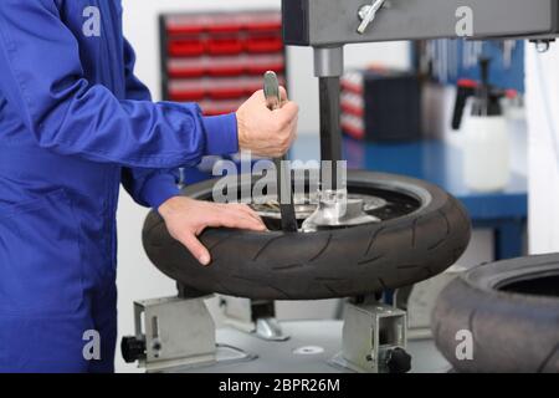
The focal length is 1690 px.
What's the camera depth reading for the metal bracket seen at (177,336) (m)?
It's roughly 3.27m from the lens.

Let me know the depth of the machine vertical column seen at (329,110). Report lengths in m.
Its depth is about 2.87m.

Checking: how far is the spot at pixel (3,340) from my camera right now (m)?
That's 3.21m.

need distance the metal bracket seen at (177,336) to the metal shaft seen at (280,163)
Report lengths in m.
Approximately 0.48m.

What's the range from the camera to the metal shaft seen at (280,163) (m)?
The depth is 2.98m.

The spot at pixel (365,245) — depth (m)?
2.97m or so.

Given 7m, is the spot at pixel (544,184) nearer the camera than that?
yes

